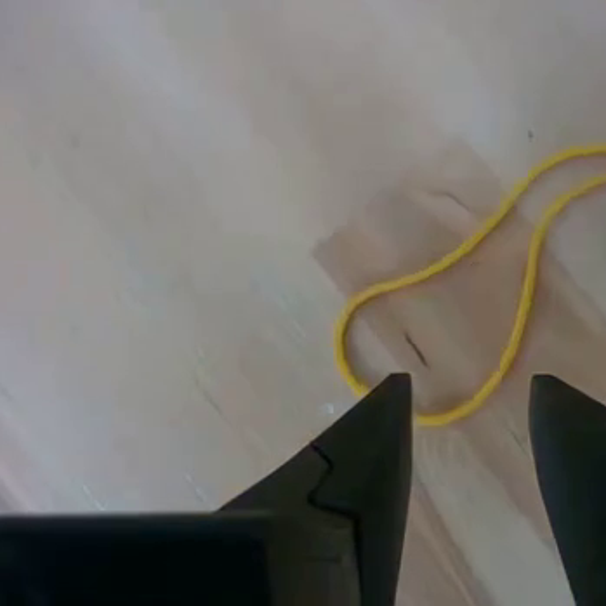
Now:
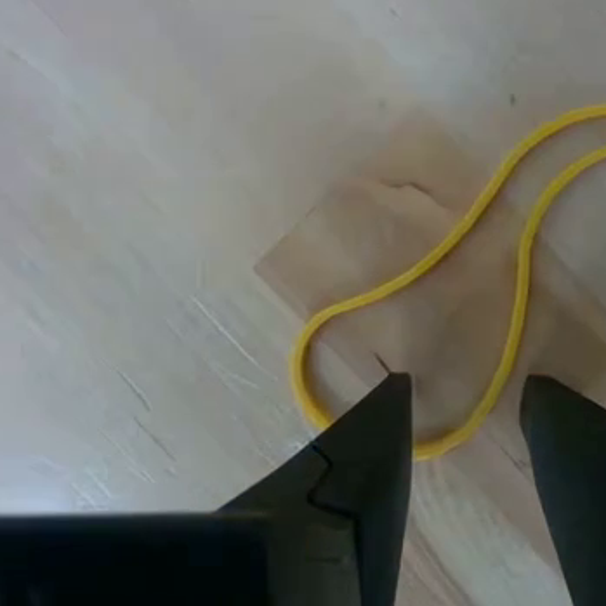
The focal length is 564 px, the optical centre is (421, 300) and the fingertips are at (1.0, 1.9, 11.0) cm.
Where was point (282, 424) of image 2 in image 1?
[323, 388]
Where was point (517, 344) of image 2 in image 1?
[522, 330]
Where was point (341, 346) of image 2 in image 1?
[376, 322]
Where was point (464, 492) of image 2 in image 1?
[468, 457]
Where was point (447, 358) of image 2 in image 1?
[462, 338]
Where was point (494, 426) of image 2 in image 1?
[497, 400]
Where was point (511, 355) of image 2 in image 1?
[516, 339]
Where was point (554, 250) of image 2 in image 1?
[556, 255]
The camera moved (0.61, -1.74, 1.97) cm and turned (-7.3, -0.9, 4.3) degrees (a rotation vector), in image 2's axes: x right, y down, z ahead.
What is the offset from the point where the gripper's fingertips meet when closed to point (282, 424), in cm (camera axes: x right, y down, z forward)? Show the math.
Match in image 1: (323, 388)
Lens distortion: small
Corrected for the turn = (323, 388) rotated by (7.3, 0.9, -4.3) degrees = (337, 322)
Parallax in y = 322 − 424 = -102 px
Pixels from centre = 322 − 300 = 22 px
Depth = (focal length × move down − pixels from centre × move ahead) / parallax = (564 × (-1.74) − 22 × 1.97) / (-102) = (-981.36 − 43.34) / (-102) = -1024.7 / (-102) = 10.0 cm
Right of the camera = (x − centre x) × depth / focal length = (282 − 421) × 10.0 / 564 = -2.5 cm
Down from the camera = (y − centre y) × depth / focal length = (424 − 300) × 10.0 / 564 = 2.2 cm
Offset = (right, down, depth) − fingertips = (-2.5, 2.2, 10.0) − (1.0, 1.9, 11.0) = (-3.5, 0.3, -1.0) cm
Between the fingers? maybe
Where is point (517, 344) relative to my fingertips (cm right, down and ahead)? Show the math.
Match in image 1: (522, 330)
Lens distortion: small
Corrected for the turn = (522, 330) rotated by (7.3, 0.9, -4.3) degrees = (531, 250)
Parallax in y = 250 − 344 = -94 px
Pixels from centre = 250 − 300 = -50 px
Depth = (focal length × move down − pixels from centre × move ahead) / parallax = (564 × (-1.74) − (-50) × 1.97) / (-94) = (-981.36 − (-98.5)) / (-94) = -882.86 / (-94) = 9.4 cm
Right of the camera = (x − centre x) × depth / focal length = (517 − 421) × 9.4 / 564 = 1.6 cm
Down from the camera = (y − centre y) × depth / focal length = (344 − 300) × 9.4 / 564 = 0.7 cm
Offset = (right, down, depth) − fingertips = (1.6, 0.7, 9.4) − (1.0, 1.9, 11.0) = (0.6, -1.2, -1.6) cm
Between the fingers? maybe
